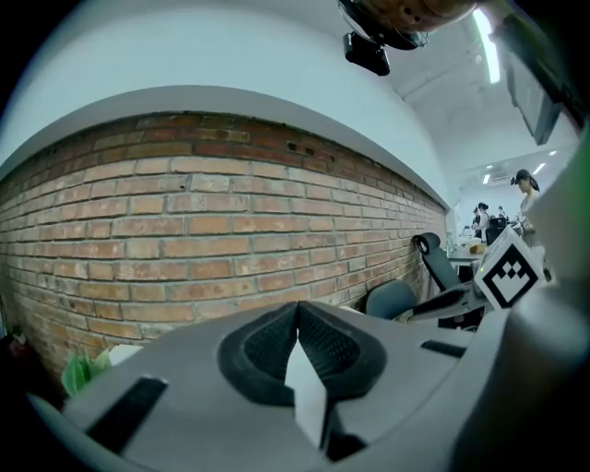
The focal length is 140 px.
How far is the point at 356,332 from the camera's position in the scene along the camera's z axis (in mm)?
61

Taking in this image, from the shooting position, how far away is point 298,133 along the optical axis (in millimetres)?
463

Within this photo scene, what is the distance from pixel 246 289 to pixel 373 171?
0.812 metres

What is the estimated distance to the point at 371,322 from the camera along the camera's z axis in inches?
2.72

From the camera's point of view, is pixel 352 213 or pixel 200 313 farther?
pixel 352 213

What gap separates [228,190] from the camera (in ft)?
1.156

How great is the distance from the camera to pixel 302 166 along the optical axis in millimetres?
464

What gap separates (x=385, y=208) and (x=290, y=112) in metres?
0.661

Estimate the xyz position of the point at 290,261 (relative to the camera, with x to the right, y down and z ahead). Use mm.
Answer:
(-16, 80, 421)

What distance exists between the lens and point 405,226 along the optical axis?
2.628 feet

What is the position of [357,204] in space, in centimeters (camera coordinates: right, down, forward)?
(26.9, -13.8, 57.7)

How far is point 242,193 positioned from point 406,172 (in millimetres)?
955

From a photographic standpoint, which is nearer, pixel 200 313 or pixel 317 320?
pixel 317 320

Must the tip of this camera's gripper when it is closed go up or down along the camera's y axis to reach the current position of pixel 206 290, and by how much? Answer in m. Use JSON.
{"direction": "down", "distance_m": 0.090}

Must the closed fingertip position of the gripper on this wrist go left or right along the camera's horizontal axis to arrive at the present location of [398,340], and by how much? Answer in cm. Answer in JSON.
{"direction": "right", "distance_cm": 4.0}

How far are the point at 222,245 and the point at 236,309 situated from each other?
0.586 feet

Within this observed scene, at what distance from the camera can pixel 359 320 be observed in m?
0.073

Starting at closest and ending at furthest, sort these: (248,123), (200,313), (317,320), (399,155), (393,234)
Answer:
(317,320) < (200,313) < (248,123) < (399,155) < (393,234)

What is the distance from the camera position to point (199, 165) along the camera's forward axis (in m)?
0.318

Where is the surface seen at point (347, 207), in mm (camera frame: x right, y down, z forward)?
(208, -113, 546)

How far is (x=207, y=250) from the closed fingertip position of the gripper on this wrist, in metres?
0.316

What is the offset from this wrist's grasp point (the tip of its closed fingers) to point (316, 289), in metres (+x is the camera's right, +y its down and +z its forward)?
(0.062, 0.134, 0.346)

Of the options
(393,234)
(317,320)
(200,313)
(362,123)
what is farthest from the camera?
(393,234)

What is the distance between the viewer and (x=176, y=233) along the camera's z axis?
0.943 ft

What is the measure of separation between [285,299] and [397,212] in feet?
2.736

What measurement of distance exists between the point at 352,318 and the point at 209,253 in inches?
14.01

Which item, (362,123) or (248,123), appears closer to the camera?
(248,123)
